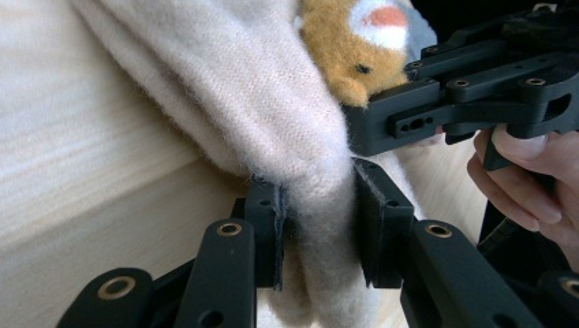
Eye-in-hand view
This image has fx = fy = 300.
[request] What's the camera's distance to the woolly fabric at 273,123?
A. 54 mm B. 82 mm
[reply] B
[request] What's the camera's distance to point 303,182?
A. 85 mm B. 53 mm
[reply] A
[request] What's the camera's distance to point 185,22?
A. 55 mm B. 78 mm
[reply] B
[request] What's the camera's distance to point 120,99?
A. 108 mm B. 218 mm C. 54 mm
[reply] A
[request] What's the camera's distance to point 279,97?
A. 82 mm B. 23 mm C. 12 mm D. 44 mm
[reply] A
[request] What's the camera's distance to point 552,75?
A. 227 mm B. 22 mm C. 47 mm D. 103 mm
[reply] D
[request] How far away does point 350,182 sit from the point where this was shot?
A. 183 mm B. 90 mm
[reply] B
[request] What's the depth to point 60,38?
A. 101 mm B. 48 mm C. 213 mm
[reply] A
